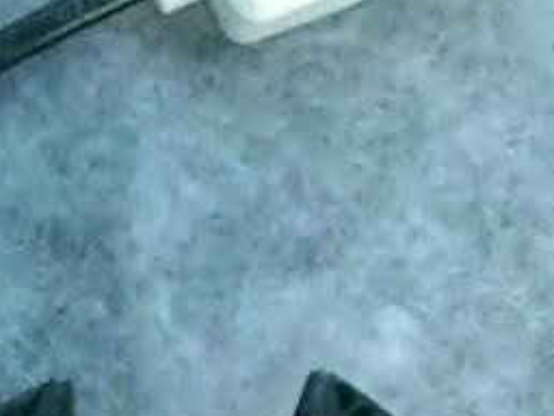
Point column 239, row 76 sits 14.0 centimetres from the camera.
Point column 221, row 414 lies at a distance from point column 295, row 239 of about 2.7 centimetres.
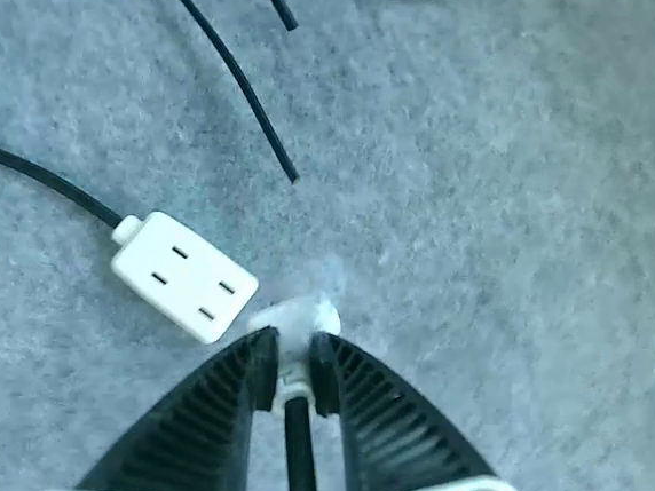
Point column 18, row 397 sits 19.7 centimetres from the camera.
Point column 514, row 129 lies at a distance from the white outlet block at column 186, row 276 of about 16.1 centimetres.
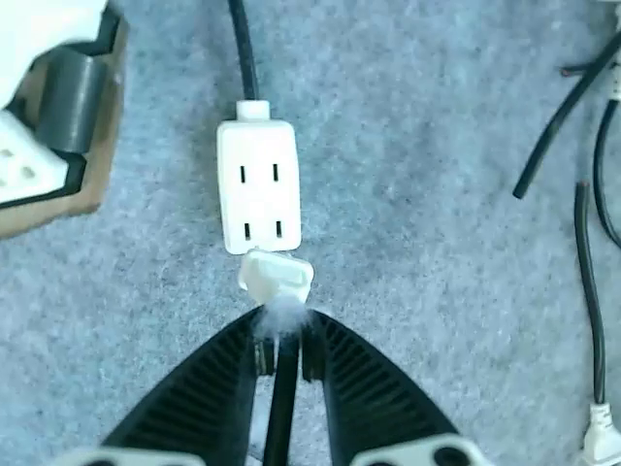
The white outlet block at column 257, row 199 sits 16.4 centimetres from the camera.
Point column 150, row 420 lies at a distance from point column 89, row 100 of about 11.7 centimetres.
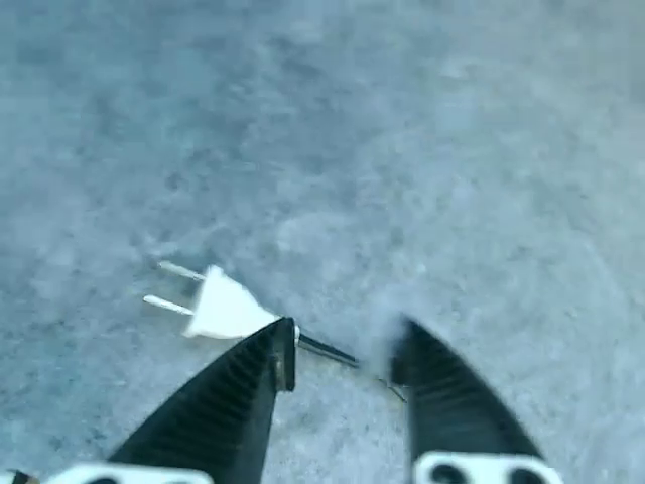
The loose two-prong plug at column 224, row 310 sits 15.7 centimetres from the camera.
The grey carpet at column 454, row 151 lies at a distance from the loose two-prong plug at column 224, row 310 of about 10.2 centimetres.
